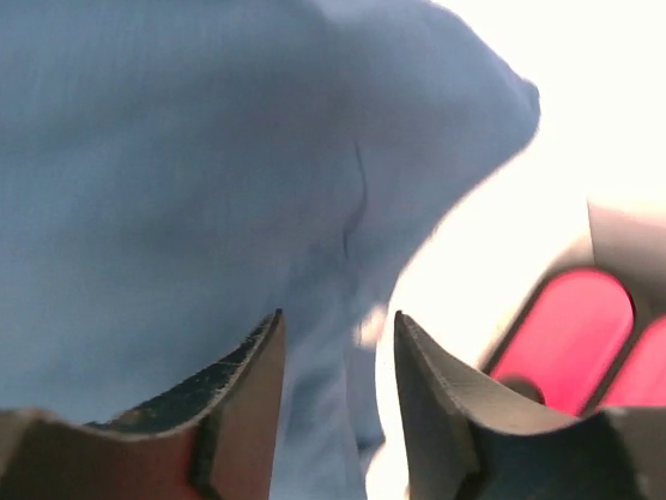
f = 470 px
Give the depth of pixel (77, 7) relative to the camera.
0.11 m
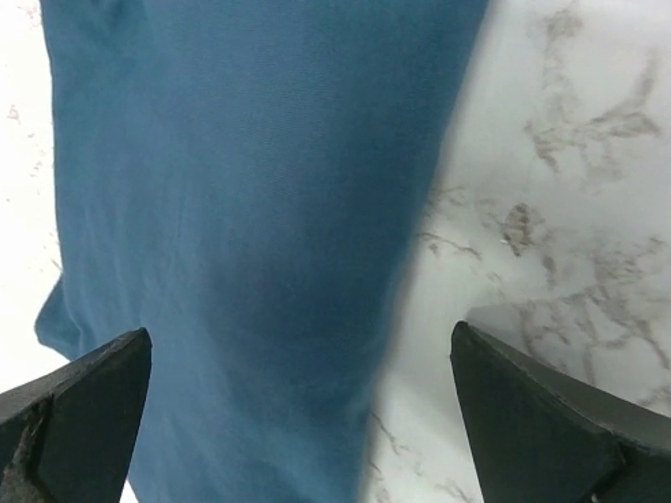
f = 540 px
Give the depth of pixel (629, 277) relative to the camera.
0.13 m
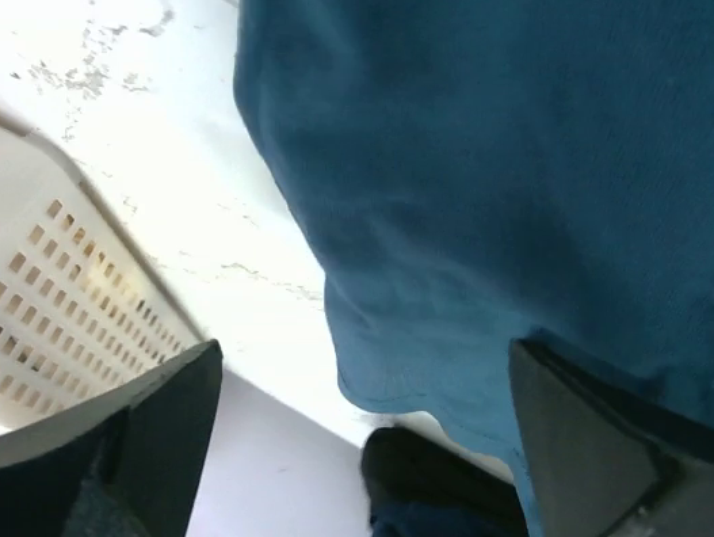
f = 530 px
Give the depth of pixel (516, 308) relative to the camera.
0.12 m
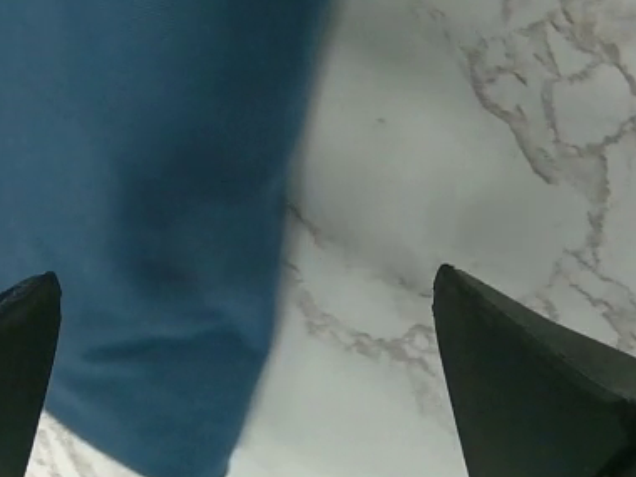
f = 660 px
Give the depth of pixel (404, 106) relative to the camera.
0.16 m
